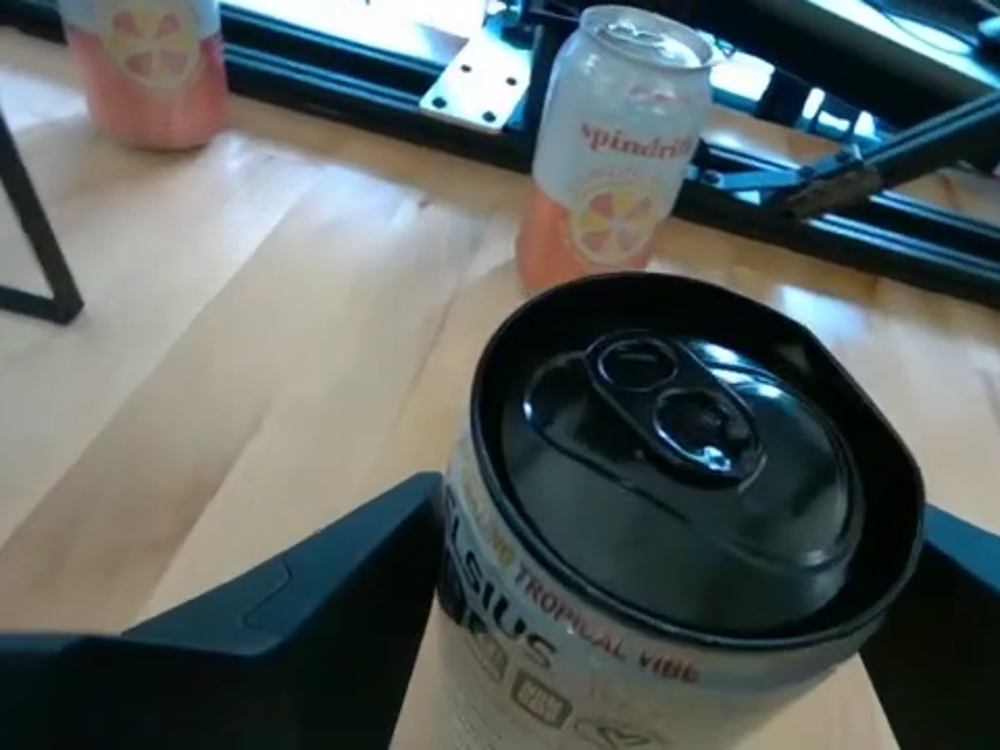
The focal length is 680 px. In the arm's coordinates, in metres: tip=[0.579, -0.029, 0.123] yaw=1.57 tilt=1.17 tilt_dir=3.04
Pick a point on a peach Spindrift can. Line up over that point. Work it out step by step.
Peach Spindrift can: at (617, 146)
Where the gripper would land: (622, 499)
Offset right in the image ≈ 0.017 m
Offset up in the image ≈ 0.187 m
Image right, in the arm's axes = (cos(yaw), sin(yaw)) = (cos(1.57), sin(1.57)) = (0.001, 1.000)
Image up, in the arm's axes = (-sin(yaw), cos(yaw)) = (-1.000, 0.001)
Move = offset right × image right + offset up × image up = 0.017 × (0.001, 1.000) + 0.187 × (-1.000, 0.001) = (-0.187, 0.017) m
Goal = tip + move = (0.579, -0.029) + (-0.187, 0.017) = (0.392, -0.012) m
Length of the move = √((-0.187)² + 0.017²) = 0.188 m
Already lined up (within 0.02 m)? 0.188 ≥ 0.02, so no
